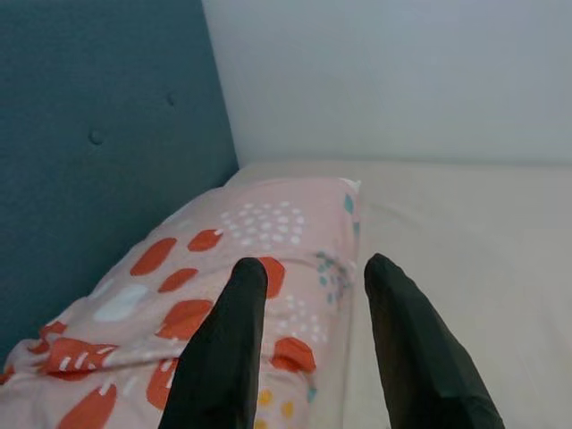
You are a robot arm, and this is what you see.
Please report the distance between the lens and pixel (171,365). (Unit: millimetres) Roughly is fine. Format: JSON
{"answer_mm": 341}
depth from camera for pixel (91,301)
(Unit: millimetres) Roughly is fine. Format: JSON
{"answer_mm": 445}
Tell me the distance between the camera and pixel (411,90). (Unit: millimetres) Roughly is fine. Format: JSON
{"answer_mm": 814}
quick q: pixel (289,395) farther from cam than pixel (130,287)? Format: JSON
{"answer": false}
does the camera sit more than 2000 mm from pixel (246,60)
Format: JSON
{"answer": false}
